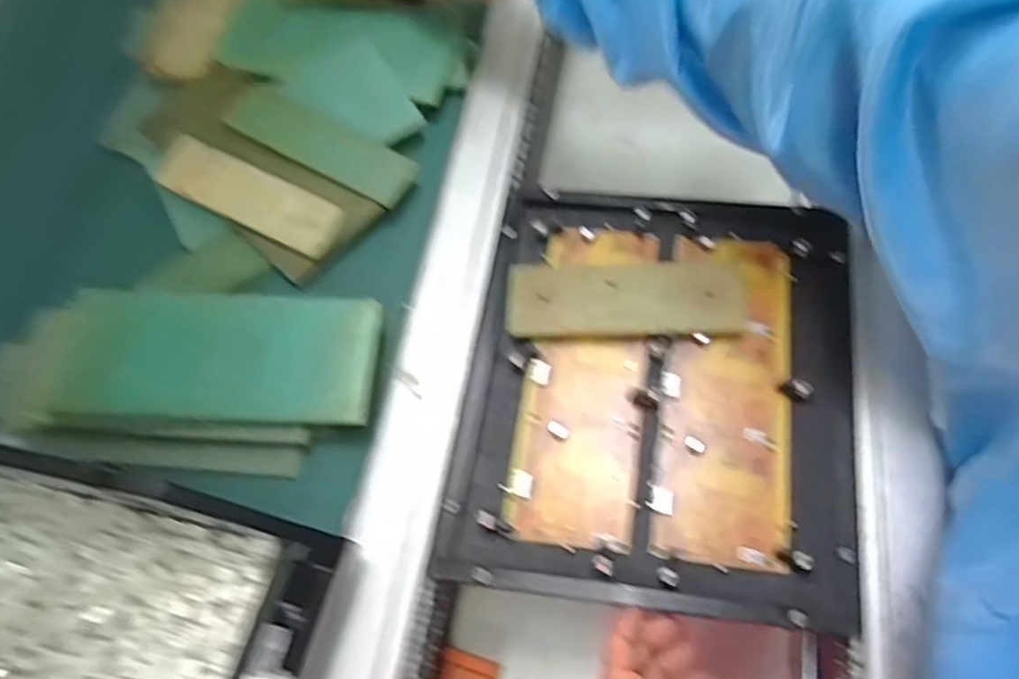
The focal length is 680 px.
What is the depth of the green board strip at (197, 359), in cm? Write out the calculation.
Endpoints: (65, 359), (377, 369)
Actual size ≈ 19.0 cm
Apparent size = √((377 − 65)² + (369 − 359)²) = 312 px
Depth = focal length × actual size ÷ apparent size = 680 × 19.0 ÷ 312 = 41.4 cm
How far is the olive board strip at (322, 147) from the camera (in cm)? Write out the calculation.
Endpoints: (236, 100), (407, 191)
Actual size ≈ 14.2 cm
Apparent size = √((407 − 236)² + (191 − 100)²) = 194 px
Depth = focal length × actual size ÷ apparent size = 680 × 14.2 ÷ 194 = 49.8 cm
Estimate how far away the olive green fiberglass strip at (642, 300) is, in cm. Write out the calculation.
Endpoints: (506, 303), (746, 297)
Actual size ≈ 15.9 cm
Apparent size = √((746 − 506)² + (303 − 297)²) = 240 px
Depth = focal length × actual size ÷ apparent size = 680 × 15.9 ÷ 240 = 45.0 cm
